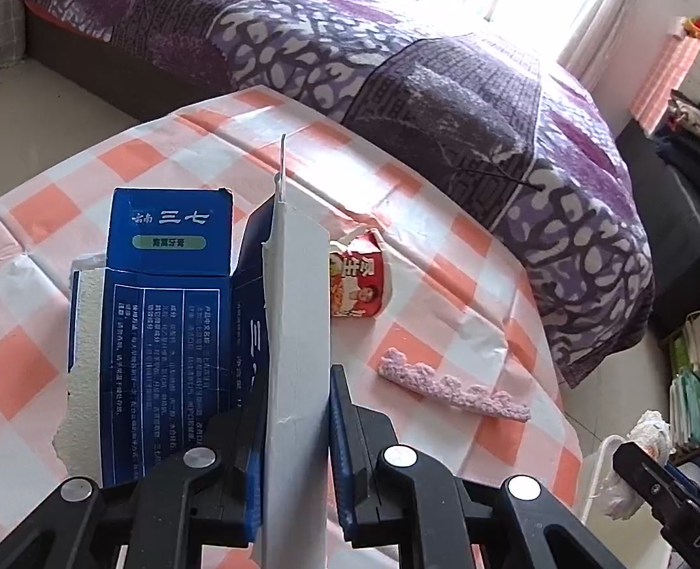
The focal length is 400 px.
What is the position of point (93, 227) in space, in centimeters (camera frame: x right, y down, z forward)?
(-22.5, -5.1, 30.1)

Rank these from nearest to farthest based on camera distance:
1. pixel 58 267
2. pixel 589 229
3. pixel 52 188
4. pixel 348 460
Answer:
pixel 348 460 → pixel 58 267 → pixel 52 188 → pixel 589 229

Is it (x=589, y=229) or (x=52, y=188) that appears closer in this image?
(x=52, y=188)

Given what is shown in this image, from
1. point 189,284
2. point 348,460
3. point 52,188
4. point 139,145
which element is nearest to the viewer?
point 348,460

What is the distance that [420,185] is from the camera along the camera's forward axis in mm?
512

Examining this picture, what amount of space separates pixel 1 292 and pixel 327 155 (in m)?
0.380

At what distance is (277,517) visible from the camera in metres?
0.084

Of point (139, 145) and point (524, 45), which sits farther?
point (524, 45)

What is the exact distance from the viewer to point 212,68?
58.6 centimetres

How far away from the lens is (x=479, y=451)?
0.314 m

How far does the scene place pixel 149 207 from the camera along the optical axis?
12.6cm

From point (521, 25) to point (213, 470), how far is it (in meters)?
2.698

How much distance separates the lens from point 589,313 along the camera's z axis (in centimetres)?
51.0

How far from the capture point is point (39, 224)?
0.278m

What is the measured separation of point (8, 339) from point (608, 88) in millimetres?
2686

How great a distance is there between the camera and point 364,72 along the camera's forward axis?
0.524 m

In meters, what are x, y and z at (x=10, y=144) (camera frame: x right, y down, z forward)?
(-0.759, -0.325, 0.629)

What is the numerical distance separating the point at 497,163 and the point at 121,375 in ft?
1.734

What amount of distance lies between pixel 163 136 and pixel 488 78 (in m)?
0.592

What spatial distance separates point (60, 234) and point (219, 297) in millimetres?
266

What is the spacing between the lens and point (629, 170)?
1629mm

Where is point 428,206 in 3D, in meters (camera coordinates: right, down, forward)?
(0.097, -0.094, 0.482)

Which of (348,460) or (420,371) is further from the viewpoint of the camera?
(420,371)
